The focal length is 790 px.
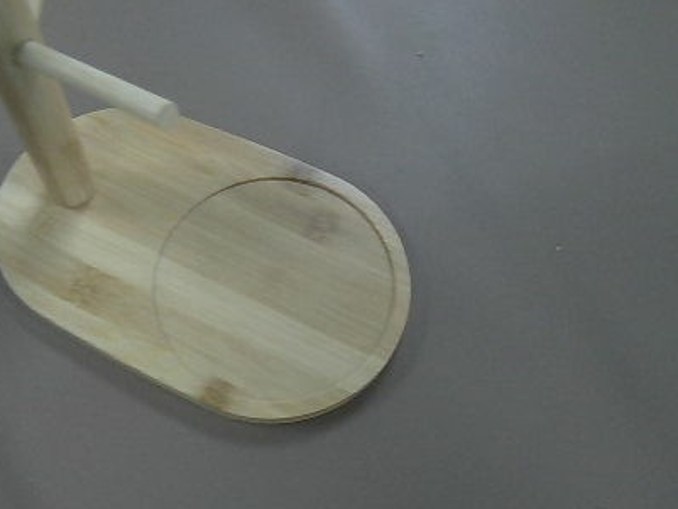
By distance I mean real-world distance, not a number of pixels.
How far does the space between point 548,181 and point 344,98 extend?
4.84 inches

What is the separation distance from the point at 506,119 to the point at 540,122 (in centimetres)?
1.9

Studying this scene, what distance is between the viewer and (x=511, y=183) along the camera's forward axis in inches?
17.18

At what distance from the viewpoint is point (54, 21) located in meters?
0.459

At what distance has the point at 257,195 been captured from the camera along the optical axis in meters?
0.412

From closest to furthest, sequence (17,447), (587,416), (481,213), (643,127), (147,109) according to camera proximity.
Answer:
(147,109)
(17,447)
(587,416)
(481,213)
(643,127)

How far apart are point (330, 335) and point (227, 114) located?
5.66 inches

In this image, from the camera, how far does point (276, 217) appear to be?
40.7 centimetres

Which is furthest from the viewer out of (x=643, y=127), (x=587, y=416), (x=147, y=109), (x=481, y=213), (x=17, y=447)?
(x=643, y=127)

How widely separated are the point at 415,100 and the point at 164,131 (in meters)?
0.142

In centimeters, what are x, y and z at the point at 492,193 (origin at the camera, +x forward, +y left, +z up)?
(43.3, -8.4, 3.3)

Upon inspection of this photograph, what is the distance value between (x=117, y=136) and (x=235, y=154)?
65 millimetres

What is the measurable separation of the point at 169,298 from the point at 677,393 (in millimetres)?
255

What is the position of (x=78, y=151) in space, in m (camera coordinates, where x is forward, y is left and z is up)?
(0.366, 0.122, 0.048)

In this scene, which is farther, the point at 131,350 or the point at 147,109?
the point at 131,350

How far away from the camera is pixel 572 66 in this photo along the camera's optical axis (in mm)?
473

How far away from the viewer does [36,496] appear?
1.133 ft

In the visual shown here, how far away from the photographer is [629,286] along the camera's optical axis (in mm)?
415

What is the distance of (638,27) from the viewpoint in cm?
49.0

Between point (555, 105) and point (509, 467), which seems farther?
point (555, 105)

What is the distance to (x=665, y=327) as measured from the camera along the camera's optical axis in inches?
16.04

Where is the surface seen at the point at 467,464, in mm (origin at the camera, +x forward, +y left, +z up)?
(368, -60, -99)

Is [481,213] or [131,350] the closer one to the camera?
[131,350]
